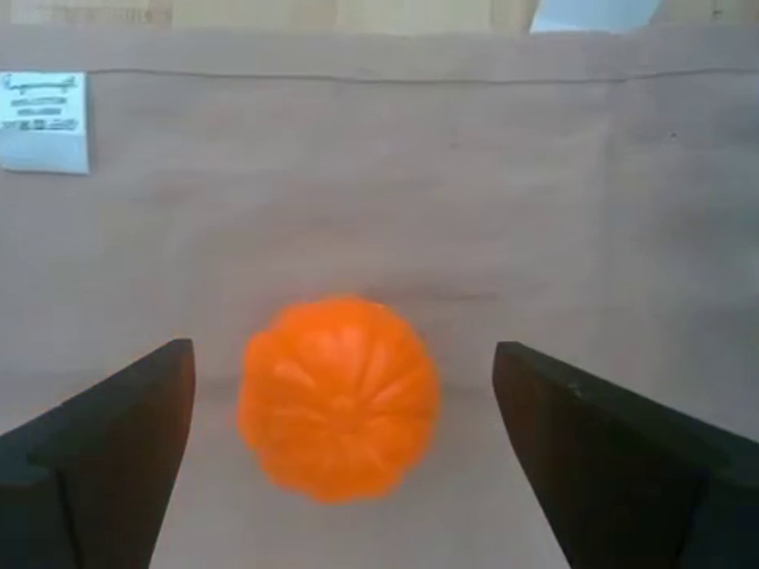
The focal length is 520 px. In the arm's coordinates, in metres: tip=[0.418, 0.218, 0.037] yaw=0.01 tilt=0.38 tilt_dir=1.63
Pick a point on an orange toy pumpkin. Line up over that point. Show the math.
Orange toy pumpkin: at (339, 394)
Where the gripper would land: (353, 368)
Offset right in the picture ≈ -0.003 m
Offset up in the picture ≈ -0.006 m
Picture right, in the arm's axes = (cos(yaw), sin(yaw)) = (cos(0.01), sin(0.01)) = (1.000, 0.010)
Picture up, in the arm's axes = (-sin(yaw), cos(yaw)) = (-0.010, 1.000)
Move = offset right × picture right + offset up × picture up = -0.003 × (1.000, 0.010) + (-0.006) × (-0.010, 1.000) = (-0.003, -0.006) m
Goal = tip + move = (0.418, 0.218) + (-0.003, -0.006) = (0.415, 0.212) m
Distance to move = √((-0.003)² + (-0.006)²) = 0.007 m
Already lined up (within 0.02 m)? 0.007 < 0.02, so yes
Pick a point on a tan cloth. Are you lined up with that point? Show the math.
Tan cloth: at (274, 188)
Where the gripper would land: (353, 368)
Offset right in the picture ≈ -0.021 m
Offset up in the picture ≈ 0.047 m
Picture right, in the arm's axes = (cos(yaw), sin(yaw)) = (cos(0.01), sin(0.01)) = (1.000, 0.010)
Picture up, in the arm's axes = (-sin(yaw), cos(yaw)) = (-0.010, 1.000)
Move = offset right × picture right + offset up × picture up = -0.021 × (1.000, 0.010) + 0.047 × (-0.010, 1.000) = (-0.021, 0.047) m
Goal = tip + move = (0.418, 0.218) + (-0.021, 0.047) = (0.397, 0.265) m
Distance to move = √((-0.021)² + 0.047²) = 0.051 m
Lined up (within 0.02 m)? 0.051 ≥ 0.02, so no
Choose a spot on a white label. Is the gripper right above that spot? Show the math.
White label: at (40, 120)
Where the gripper would land: (353, 368)
Offset right in the picture ≈ -0.085 m
Offset up in the picture ≈ 0.065 m
Picture right, in the arm's axes = (cos(yaw), sin(yaw)) = (cos(0.01), sin(0.01)) = (1.000, 0.010)
Picture up, in the arm's axes = (-sin(yaw), cos(yaw)) = (-0.010, 1.000)
Move = offset right × picture right + offset up × picture up = -0.085 × (1.000, 0.010) + 0.065 × (-0.010, 1.000) = (-0.086, 0.064) m
Goal = tip + move = (0.418, 0.218) + (-0.086, 0.064) = (0.332, 0.282) m
Distance to move = √((-0.086)² + 0.064²) = 0.107 m
Lined up (within 0.02 m)? 0.107 ≥ 0.02, so no
